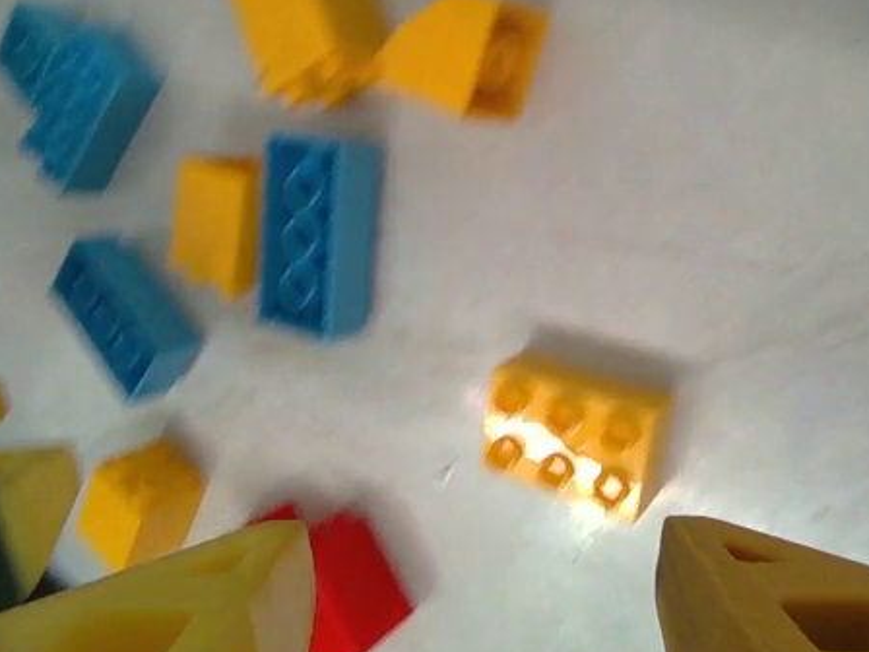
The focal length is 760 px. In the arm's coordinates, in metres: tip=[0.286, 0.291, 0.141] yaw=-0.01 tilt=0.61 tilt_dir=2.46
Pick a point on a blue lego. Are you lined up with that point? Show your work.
Blue lego: at (321, 183)
Where the gripper would land, going straight down: (707, 362)
Offset right in the picture ≈ -0.114 m
Offset up in the picture ≈ 0.051 m
Picture right, in the arm's axes = (cos(yaw), sin(yaw)) = (cos(-0.01), sin(-0.01)) = (1.000, -0.010)
Picture up, in the arm's axes = (-sin(yaw), cos(yaw)) = (0.010, 1.000)
Move = offset right * picture right + offset up * picture up = -0.114 * (1.000, -0.010) + 0.051 * (0.010, 1.000) = (-0.113, 0.052) m
Goal = tip + move = (0.286, 0.291) + (-0.113, 0.052) = (0.173, 0.343) m
Distance to move = sqrt((-0.113)^2 + 0.052^2) = 0.124 m
Lined up (within 0.02 m)? 0.124 >= 0.02, so no
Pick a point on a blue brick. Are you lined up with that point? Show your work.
Blue brick: at (123, 309)
Where the gripper would land, going straight down: (707, 362)
Offset right in the picture ≈ -0.217 m
Offset up in the picture ≈ 0.005 m
Picture right, in the arm's axes = (cos(yaw), sin(yaw)) = (cos(-0.01), sin(-0.01)) = (1.000, -0.010)
Picture up, in the arm's axes = (-sin(yaw), cos(yaw)) = (0.010, 1.000)
Move = offset right * picture right + offset up * picture up = -0.217 * (1.000, -0.010) + 0.005 * (0.010, 1.000) = (-0.217, 0.007) m
Goal = tip + move = (0.286, 0.291) + (-0.217, 0.007) = (0.069, 0.298) m
Distance to move = sqrt((-0.217)^2 + 0.007^2) = 0.217 m
Lined up (within 0.02 m)? 0.217 >= 0.02, so no
